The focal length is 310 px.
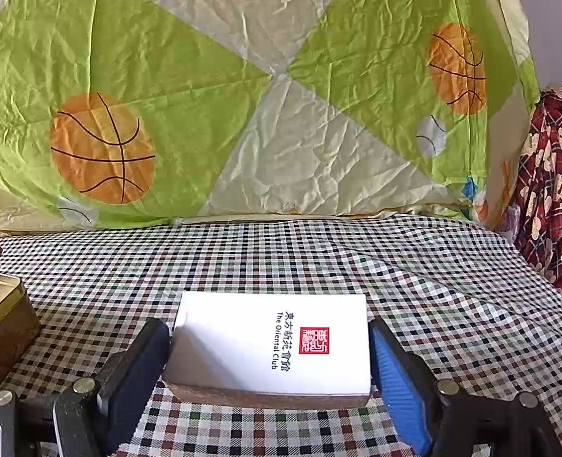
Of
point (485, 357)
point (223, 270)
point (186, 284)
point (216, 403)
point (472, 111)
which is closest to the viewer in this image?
point (216, 403)

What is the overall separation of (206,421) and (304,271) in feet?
0.653

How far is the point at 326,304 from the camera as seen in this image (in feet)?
0.374

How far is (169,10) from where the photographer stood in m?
0.297

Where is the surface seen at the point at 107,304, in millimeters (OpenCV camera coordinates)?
(-170, 74, 261)

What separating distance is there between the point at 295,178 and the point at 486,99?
1.211 ft

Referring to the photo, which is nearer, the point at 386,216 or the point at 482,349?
the point at 482,349

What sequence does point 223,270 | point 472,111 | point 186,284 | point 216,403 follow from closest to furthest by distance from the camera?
point 216,403
point 186,284
point 223,270
point 472,111

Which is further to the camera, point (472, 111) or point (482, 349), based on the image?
point (472, 111)

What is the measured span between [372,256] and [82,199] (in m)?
0.398

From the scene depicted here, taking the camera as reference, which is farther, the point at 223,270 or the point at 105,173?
the point at 105,173

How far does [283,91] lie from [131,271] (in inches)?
11.40

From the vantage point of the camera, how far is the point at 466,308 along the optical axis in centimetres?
26.3

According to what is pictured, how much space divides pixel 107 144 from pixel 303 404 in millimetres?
383

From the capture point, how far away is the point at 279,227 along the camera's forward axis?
429mm

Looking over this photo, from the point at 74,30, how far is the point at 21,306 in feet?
1.117

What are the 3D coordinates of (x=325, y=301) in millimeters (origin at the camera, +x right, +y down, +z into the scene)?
(17, 28, 115)

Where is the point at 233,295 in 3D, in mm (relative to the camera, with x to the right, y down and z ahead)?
(-18, 26, 118)

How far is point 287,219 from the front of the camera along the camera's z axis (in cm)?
45.1

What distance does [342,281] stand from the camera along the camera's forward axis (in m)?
0.315

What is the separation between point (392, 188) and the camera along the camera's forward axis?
0.450 m

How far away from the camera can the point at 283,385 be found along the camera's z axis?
3.67 inches

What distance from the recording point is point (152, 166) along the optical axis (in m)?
0.371
